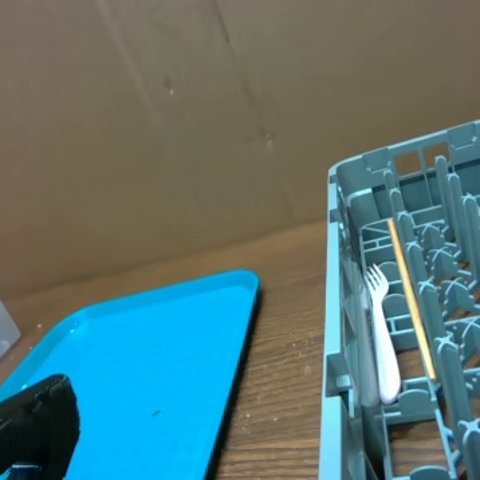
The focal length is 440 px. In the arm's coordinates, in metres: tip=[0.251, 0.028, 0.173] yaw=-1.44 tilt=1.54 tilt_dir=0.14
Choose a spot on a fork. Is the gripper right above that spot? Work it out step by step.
Fork: pixel (380, 337)
Spot straight below the gripper: below the image
Gap right in the image ≈ 0.024 m
Gap up in the image ≈ 0.184 m
Image right, in the arm's axes = (cos(yaw), sin(yaw)) = (cos(-1.44), sin(-1.44)) = (0.130, -0.991)
Image up, in the arm's axes = (-sin(yaw), cos(yaw)) = (0.991, 0.130)
Move = gap right × image right + gap up × image up = 0.024 × (0.130, -0.991) + 0.184 × (0.991, 0.130) = (0.185, 0.000) m
Goal = tip + move = (0.251, 0.028) + (0.185, 0.000) = (0.436, 0.028) m
Length of the move = √(0.185² + 0.000²) = 0.185 m
Lined up (within 0.02 m)? 0.185 ≥ 0.02, so no
